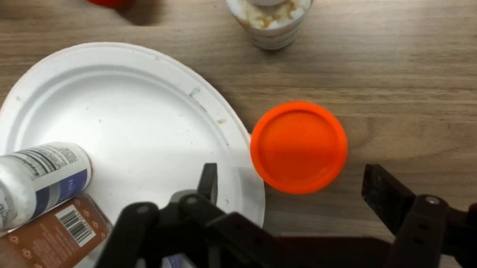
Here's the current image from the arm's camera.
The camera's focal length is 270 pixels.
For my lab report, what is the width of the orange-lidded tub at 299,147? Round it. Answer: Best guess: 0.05 meters.
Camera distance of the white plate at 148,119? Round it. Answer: 0.21 meters, roughly.
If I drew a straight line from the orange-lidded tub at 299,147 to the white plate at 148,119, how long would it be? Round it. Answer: Roughly 0.12 meters.
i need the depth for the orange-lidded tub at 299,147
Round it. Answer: Looks like 0.15 meters.
